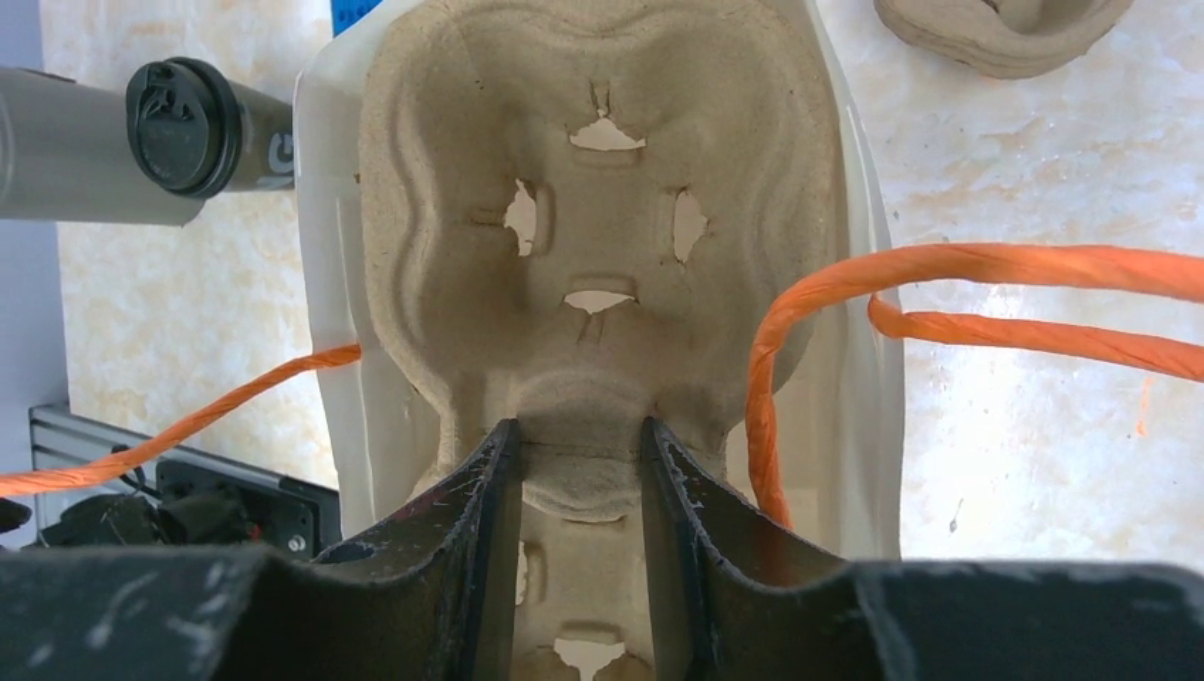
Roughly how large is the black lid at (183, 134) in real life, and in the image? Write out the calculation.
Actual span ≈ 8.5 cm
Opposite edges: (183, 58), (183, 195)
Span in the image = 195 − 58 = 137 px
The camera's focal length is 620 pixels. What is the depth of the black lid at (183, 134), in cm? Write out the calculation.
Distance from the camera = focal length × actual span / span in the image = 620 × 8.5 / 137 = 38.5 cm
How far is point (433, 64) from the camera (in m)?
0.134
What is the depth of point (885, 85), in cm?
33.7
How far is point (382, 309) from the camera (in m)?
0.142
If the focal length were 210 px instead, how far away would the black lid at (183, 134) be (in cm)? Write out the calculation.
Distance from the camera = focal length × actual span / span in the image = 210 × 8.5 / 137 = 13.0 cm
